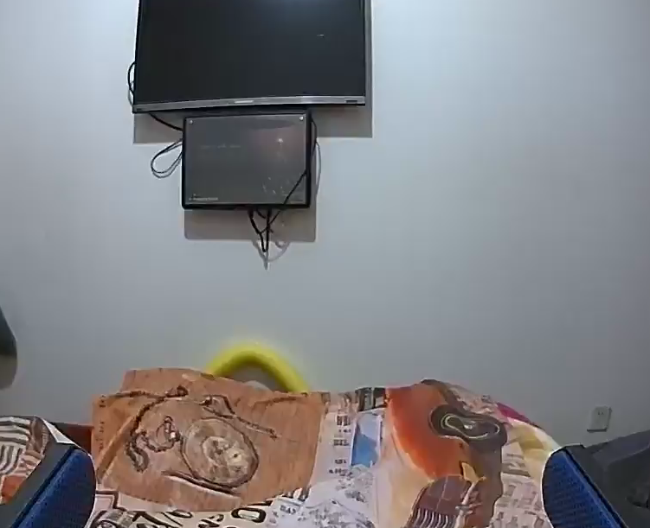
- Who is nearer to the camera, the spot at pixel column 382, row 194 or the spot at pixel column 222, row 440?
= spot at pixel column 222, row 440
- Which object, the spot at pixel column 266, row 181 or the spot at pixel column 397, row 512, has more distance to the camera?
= spot at pixel column 266, row 181
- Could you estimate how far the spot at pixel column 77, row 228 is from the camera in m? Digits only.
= 1.67
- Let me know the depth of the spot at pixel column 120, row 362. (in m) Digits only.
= 1.71
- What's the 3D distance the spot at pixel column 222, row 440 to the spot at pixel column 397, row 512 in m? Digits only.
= 0.34
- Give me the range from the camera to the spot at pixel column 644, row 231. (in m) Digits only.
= 1.60
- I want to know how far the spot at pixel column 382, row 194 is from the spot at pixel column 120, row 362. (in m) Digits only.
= 1.03
